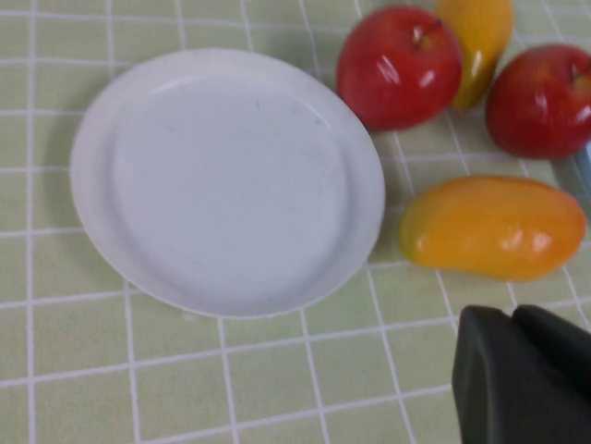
- If the mango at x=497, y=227 were pushed a little toward the left edge of the frame, would it get farther from the centre?
= no
- Suppose the mango gets the label 'smaller item' and the white plate at x=226, y=178 gets 'larger item'. Is that labeling mistaken?
= no
- With col = int(2 * x / width), which index would the mango get, column 0 or column 1?
= column 1
